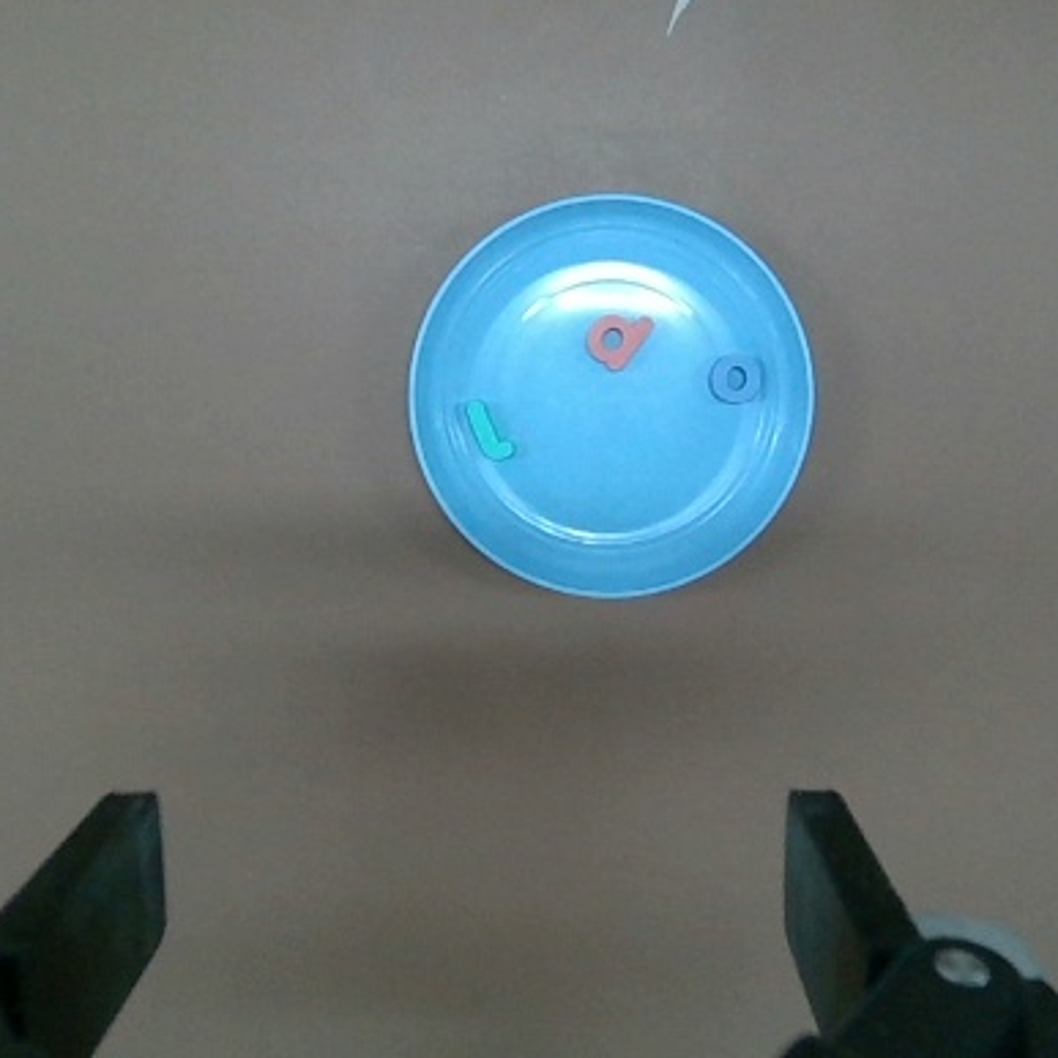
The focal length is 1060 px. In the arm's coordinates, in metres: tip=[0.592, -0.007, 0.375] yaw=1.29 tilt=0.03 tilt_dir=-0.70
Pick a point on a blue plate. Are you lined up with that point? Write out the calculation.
Blue plate: at (611, 381)
Where the gripper would land: (533, 452)
Error right in the image ≈ 0.040 m
Error up in the image ≈ 0.035 m
Image right, in the arm's axes = (cos(yaw), sin(yaw)) = (cos(1.29), sin(1.29)) = (0.277, 0.961)
Image up, in the arm's axes = (-sin(yaw), cos(yaw)) = (-0.961, 0.277)
Move = error right × image right + error up × image up = 0.040 × (0.277, 0.961) + 0.035 × (-0.961, 0.277) = (-0.023, 0.048) m
New position = tip + move = (0.592, -0.007) + (-0.023, 0.048) = (0.569, 0.041) m
Length of the move = √((-0.023)² + 0.048²) = 0.053 m
Lined up (within 0.02 m)? 0.053 ≥ 0.02, so no
